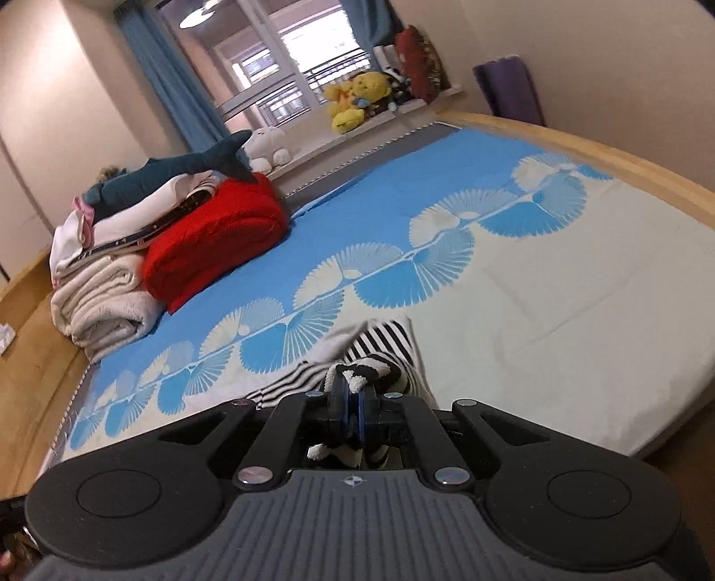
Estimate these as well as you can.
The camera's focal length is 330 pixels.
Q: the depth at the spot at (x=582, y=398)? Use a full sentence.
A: The camera depth at the spot at (x=582, y=398) is 30.4cm.
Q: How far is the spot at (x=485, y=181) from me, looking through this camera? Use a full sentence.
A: The estimated depth of the spot at (x=485, y=181) from the camera is 76.5cm.
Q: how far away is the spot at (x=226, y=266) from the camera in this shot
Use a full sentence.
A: The photo places the spot at (x=226, y=266) at a depth of 112.2cm.
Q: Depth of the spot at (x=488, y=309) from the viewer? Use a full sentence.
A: The estimated depth of the spot at (x=488, y=309) from the camera is 47.7cm.
